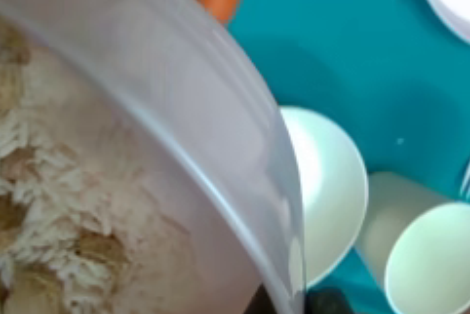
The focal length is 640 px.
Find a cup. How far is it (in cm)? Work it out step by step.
Position in the image: (426, 244)
Opposite edges: (395, 311), (443, 195)
Apparent size = √((443 - 395)² + (311 - 195)²) = 126 px
Actual size ≈ 7.6 cm
Depth = focal length · actual size / apparent size = 640 · 7.6 / 126 = 38.6 cm
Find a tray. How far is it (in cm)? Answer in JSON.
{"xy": [348, 43], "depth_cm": 41.1}
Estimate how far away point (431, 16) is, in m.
0.43
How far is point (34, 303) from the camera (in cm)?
12.8
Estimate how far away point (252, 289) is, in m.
0.12
